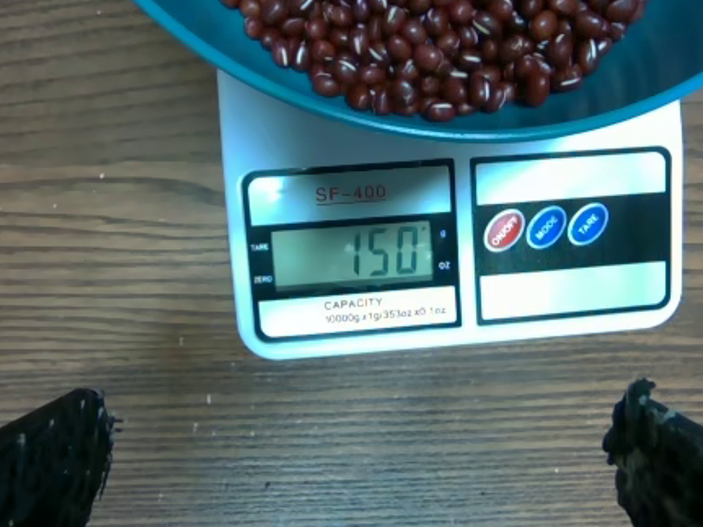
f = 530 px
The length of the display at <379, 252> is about 5.1 cm.
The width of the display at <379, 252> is 1.9 cm.
